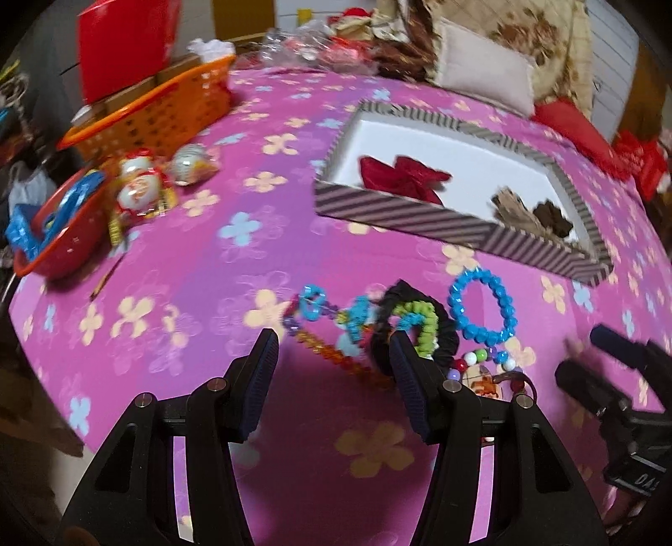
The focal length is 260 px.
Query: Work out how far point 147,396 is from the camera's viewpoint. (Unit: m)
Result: 0.065 metres.
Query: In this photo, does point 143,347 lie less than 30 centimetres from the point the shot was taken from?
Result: Yes.
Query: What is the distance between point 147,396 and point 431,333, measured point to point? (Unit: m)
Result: 0.142 metres.
